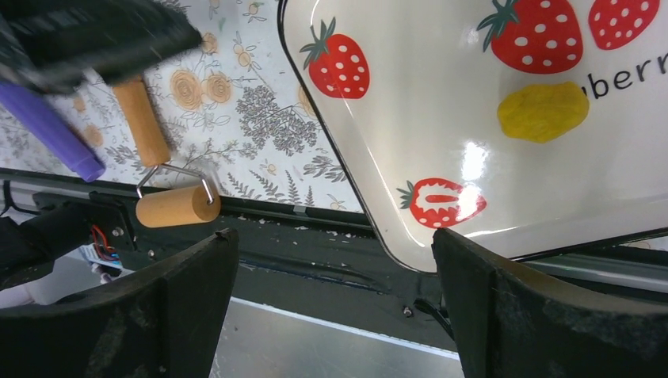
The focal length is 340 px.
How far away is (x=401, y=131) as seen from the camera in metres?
0.272

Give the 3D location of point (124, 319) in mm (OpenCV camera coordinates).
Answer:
(-44, 27, 71)

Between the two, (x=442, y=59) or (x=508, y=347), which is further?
(x=442, y=59)

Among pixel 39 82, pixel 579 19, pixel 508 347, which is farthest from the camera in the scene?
pixel 579 19

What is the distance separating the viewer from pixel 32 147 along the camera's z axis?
490mm

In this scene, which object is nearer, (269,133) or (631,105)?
(631,105)

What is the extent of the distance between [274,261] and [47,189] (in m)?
0.388

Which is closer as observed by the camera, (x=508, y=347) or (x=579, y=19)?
(x=508, y=347)

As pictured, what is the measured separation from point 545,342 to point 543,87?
200mm

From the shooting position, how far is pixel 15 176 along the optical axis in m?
0.540

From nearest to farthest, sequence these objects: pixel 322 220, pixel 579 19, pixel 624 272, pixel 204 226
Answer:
1. pixel 579 19
2. pixel 624 272
3. pixel 322 220
4. pixel 204 226

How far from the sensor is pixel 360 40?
10.11 inches

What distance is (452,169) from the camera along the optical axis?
0.268m

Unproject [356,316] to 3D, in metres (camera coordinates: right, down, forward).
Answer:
(0.024, 0.138, 0.369)

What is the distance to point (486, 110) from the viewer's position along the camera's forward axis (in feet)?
0.795

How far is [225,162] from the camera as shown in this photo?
35.8cm

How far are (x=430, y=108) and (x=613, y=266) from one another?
0.593ft

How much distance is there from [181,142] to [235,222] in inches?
4.11

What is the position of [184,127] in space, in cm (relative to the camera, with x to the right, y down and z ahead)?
(-15.8, -6.4, 36.2)

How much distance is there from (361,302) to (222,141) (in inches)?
8.66

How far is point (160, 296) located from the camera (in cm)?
8.5

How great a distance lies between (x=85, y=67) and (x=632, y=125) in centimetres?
32.0

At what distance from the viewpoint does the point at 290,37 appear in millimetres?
264
